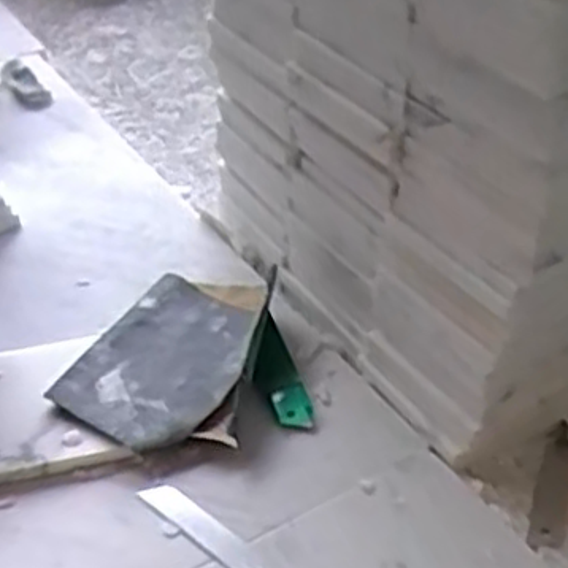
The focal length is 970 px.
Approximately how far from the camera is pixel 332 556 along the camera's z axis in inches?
20.18

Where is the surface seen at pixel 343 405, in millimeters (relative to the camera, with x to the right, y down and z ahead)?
(37, 76, 608)

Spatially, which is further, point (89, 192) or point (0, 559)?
point (89, 192)

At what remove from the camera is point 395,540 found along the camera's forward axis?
20.53 inches

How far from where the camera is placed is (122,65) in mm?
968

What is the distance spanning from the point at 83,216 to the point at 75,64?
0.968ft

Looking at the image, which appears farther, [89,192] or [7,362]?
[89,192]

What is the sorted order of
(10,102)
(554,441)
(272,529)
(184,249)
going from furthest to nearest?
(10,102) > (184,249) > (554,441) > (272,529)

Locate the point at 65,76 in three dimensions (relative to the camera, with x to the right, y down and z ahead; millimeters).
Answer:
(-214, -203, 968)

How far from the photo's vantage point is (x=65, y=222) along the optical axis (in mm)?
742

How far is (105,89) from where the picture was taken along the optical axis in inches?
37.04

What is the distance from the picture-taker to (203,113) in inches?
36.17

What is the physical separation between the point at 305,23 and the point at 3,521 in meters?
0.329

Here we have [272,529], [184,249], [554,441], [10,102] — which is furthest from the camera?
[10,102]

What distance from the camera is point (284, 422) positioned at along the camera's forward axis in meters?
0.585

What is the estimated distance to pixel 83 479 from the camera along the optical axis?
1.807ft

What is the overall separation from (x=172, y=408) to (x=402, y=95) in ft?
0.744

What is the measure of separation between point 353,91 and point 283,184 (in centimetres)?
12.4

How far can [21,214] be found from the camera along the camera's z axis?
0.745 meters

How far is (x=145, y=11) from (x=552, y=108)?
74.3 centimetres

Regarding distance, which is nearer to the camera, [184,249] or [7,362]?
[7,362]

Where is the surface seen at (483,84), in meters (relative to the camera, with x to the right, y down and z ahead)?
(0.092, -0.092, 0.450)

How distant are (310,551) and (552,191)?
22.6cm
